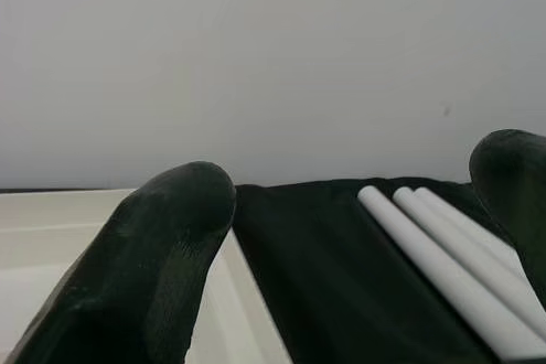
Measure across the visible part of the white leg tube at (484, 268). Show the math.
Real span ≈ 2.8 cm
Endpoints: (476, 277), (494, 258)
Apparent span = √((494 - 476)² + (277 - 258)²) = 26 px
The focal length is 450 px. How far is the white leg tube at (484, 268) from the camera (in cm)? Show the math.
Distance = focal length × real span / apparent span = 450 × 2.8 / 26 = 48.5 cm
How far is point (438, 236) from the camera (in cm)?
52.7
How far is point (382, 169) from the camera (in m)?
0.710
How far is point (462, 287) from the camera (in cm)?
44.9
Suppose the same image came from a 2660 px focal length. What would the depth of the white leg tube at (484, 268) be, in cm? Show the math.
Distance = focal length × real span / apparent span = 2660 × 2.8 / 26 = 286.5 cm
